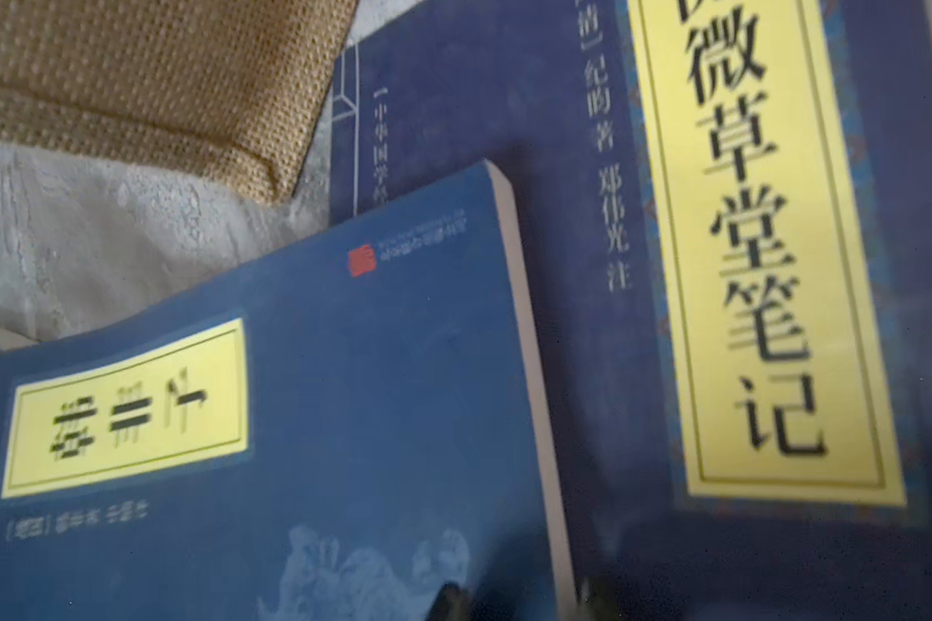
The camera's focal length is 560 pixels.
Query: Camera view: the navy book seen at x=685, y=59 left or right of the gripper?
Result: right
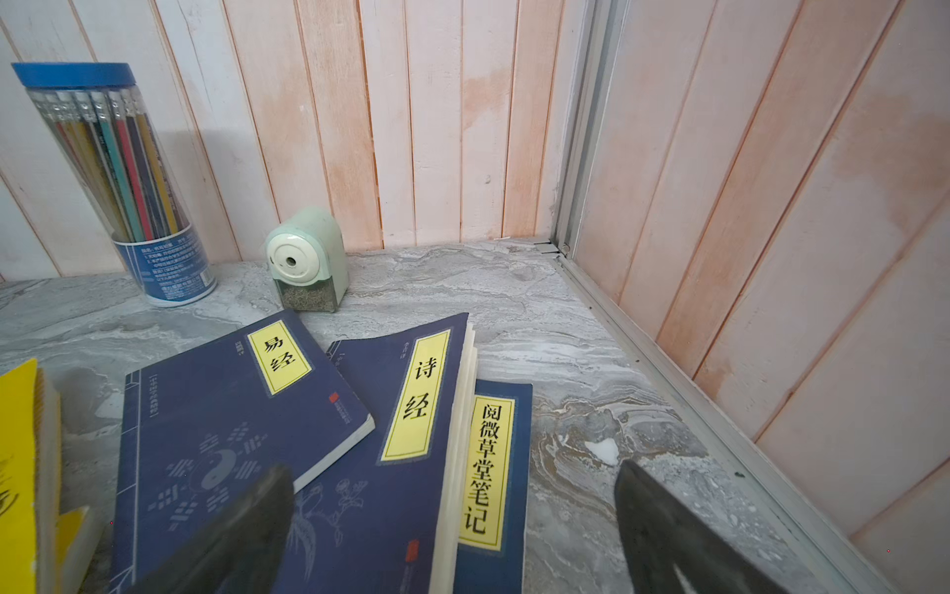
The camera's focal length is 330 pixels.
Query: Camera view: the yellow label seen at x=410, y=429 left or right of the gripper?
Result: left
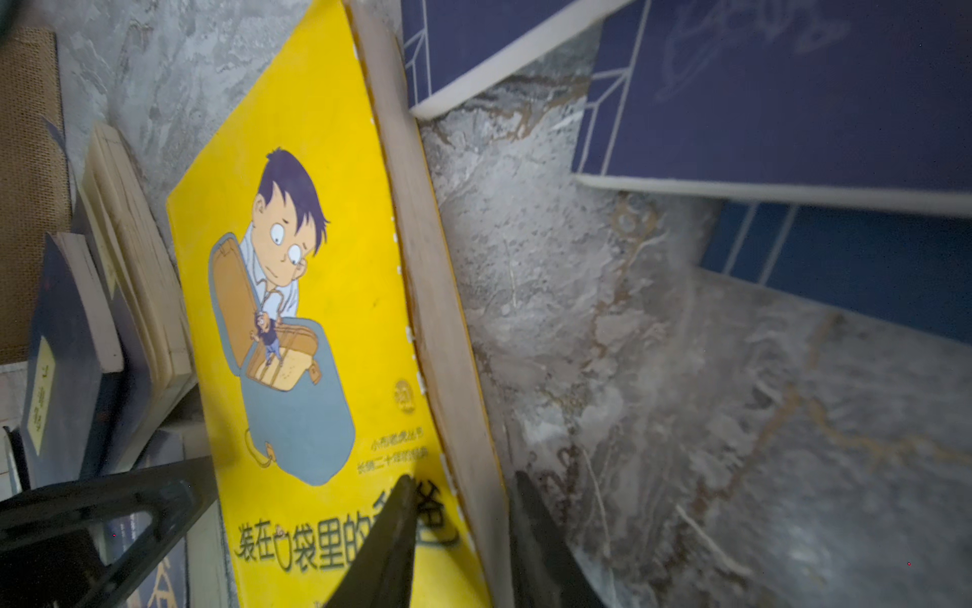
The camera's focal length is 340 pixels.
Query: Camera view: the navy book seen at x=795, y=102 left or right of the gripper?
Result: right
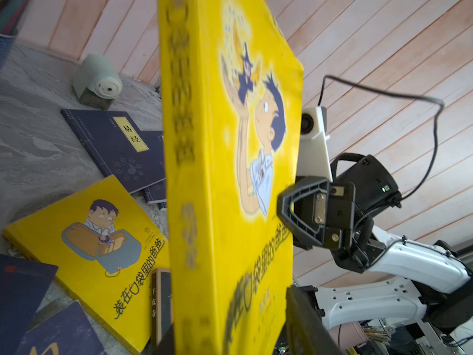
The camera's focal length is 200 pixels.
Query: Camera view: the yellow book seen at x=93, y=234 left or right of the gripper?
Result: left
